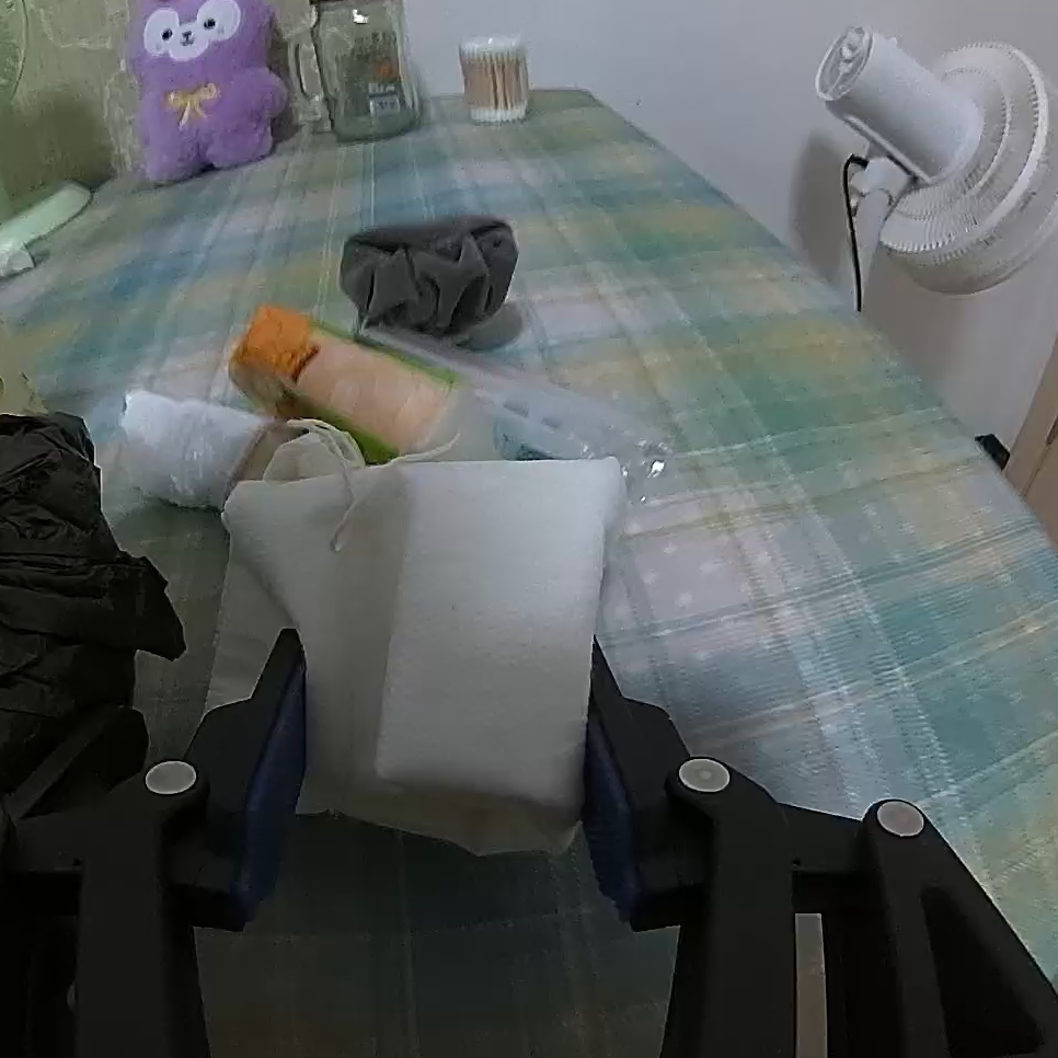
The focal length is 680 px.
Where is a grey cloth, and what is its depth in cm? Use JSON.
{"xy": [437, 279], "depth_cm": 20.9}
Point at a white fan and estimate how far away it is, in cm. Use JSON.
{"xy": [966, 181], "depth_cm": 42.8}
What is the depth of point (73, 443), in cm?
14.0
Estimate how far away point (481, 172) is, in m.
0.405
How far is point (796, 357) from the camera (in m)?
0.222
